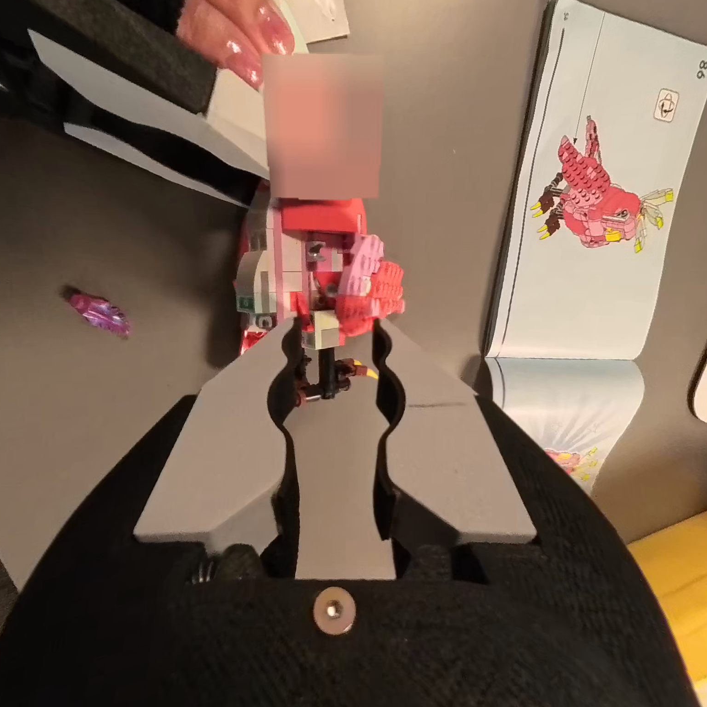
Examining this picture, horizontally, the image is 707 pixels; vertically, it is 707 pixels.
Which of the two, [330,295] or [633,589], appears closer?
[633,589]

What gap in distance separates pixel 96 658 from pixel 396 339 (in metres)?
0.097

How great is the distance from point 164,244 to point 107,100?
0.077 meters

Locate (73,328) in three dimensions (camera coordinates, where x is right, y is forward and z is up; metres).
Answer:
(-0.138, 0.175, 0.012)

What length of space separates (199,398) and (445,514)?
0.064m

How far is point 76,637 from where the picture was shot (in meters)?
0.049

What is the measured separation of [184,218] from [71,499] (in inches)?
6.43

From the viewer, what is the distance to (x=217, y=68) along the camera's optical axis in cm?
10.0

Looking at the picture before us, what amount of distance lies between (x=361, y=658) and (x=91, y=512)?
2.09 inches

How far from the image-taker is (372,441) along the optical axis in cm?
24.1

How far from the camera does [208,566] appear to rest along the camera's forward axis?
0.062m

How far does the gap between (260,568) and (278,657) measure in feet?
0.046

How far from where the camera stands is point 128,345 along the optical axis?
7.25 inches

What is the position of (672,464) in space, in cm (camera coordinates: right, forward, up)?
(27.4, 33.3, -9.6)

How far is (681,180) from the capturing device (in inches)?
10.11

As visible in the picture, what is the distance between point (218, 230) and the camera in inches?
7.20

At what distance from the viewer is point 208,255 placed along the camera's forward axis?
0.184 m

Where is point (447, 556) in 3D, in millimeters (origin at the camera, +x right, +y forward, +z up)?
(15, 60, -33)

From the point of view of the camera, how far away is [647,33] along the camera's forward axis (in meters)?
0.221

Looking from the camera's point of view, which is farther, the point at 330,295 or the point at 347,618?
the point at 330,295
